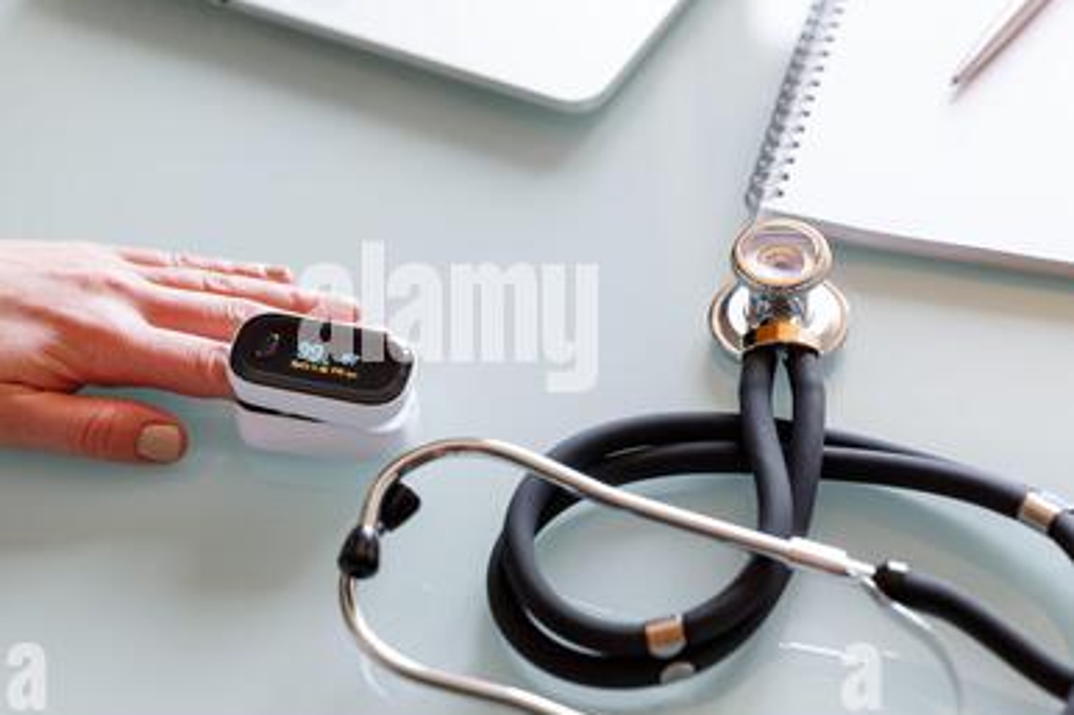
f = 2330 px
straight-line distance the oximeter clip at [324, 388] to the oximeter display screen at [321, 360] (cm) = 1.0
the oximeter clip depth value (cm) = 73.4
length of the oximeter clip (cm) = 6.0
